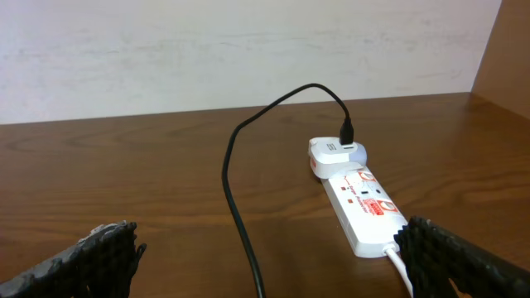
Relative to my gripper, is the white adapter at [331, 154] on the left or the right? right
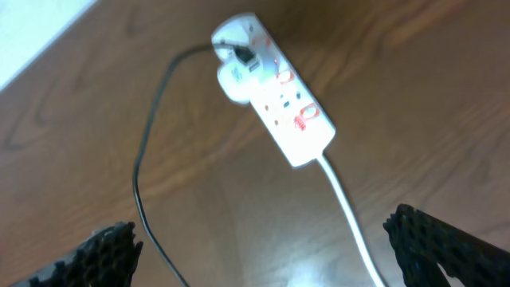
Relative to my gripper, is the socket at [274, 88] on the left or the right? right
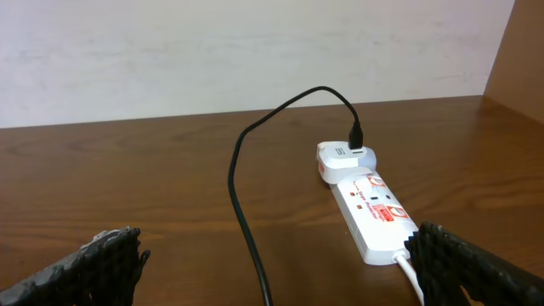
Relative to my gripper, is the socket at [370, 208] on the left or the right? right
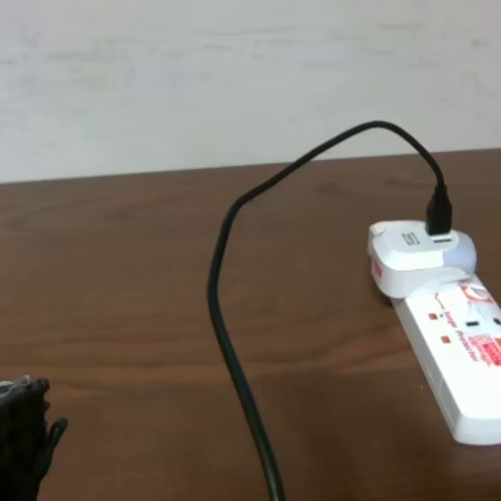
Relative to my gripper, is the elongated plastic power strip at [471, 352] on the left or the right? right
